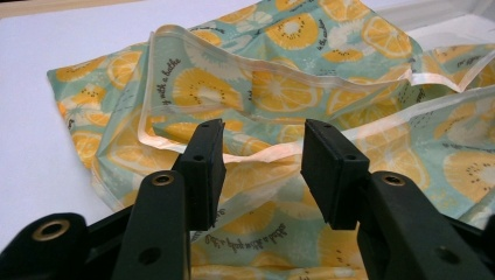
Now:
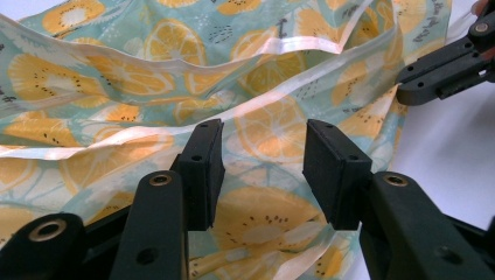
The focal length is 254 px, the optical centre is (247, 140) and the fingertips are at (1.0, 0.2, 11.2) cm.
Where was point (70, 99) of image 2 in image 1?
[209, 109]
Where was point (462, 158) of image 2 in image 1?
out of view
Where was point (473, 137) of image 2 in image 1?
out of view
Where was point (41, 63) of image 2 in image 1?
[203, 76]
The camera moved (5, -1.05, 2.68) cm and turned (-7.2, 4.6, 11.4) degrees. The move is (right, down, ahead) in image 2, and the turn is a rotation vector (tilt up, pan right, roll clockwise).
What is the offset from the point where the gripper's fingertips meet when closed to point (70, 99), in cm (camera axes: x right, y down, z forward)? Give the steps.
Match in image 1: (209, 109)
Lens distortion: small
Without the rotation = (209, 109) rotated by (7.2, -4.6, -11.4) degrees = (178, 86)
Disparity in x = 178 − 70 = 108 px
Pixels from centre = 178 − 247 = -69 px
Depth = (focal length × move right − pixels from centre × move ahead) / disparity = (254 × 5 − (-69) × 2.68) / 108 = (1270 − (-184.92)) / 108 = 1454.92 / 108 = 13.5 cm
Right of the camera = (x − centre x) × depth / focal length = (70 − 247) × 13.5 / 254 = -9.4 cm
Down from the camera = (y − centre y) × depth / focal length = (99 − 140) × 13.5 / 254 = -2.2 cm
Offset = (right, down, depth) − fingertips = (-9.4, -2.2, 13.5) − (1.0, 0.2, 11.2) = (-10.4, -2.4, 2.3) cm
Between the fingers? no
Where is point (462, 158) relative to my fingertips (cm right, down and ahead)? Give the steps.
Match in image 1: out of view, so can't triangulate
Estimated depth ≈ 17.6 cm
Right of the camera ≈ 15.1 cm
Down from the camera ≈ 1.3 cm
Offset = (right, down, depth) − fingertips = (15.1, 1.3, 17.6) − (1.0, 0.2, 11.2) = (14.1, 1.1, 6.4) cm
Between the fingers? no
